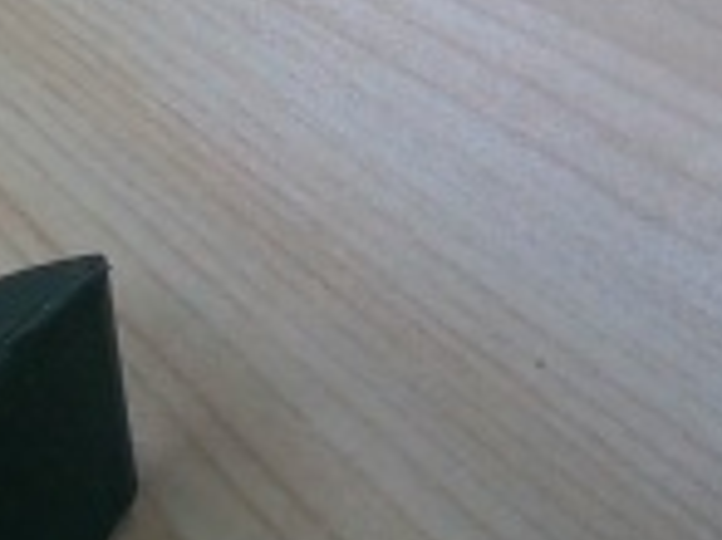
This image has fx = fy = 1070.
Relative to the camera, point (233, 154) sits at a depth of 14.1 centimeters.
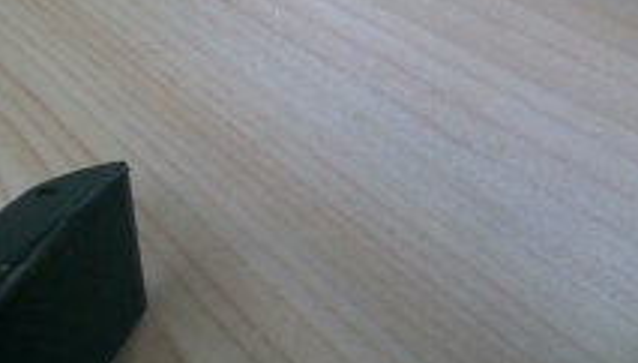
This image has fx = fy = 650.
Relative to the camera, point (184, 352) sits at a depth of 11.8 centimeters.
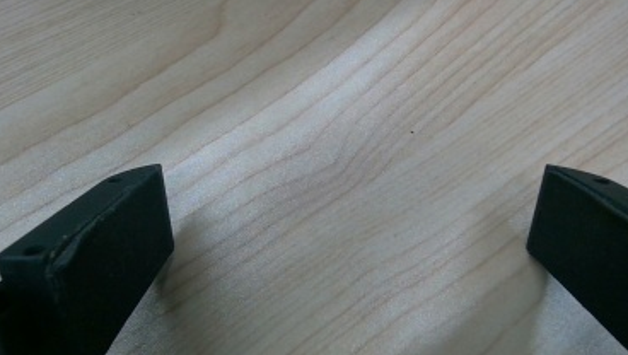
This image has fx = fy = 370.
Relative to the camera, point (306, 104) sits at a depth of 14.9 centimeters.
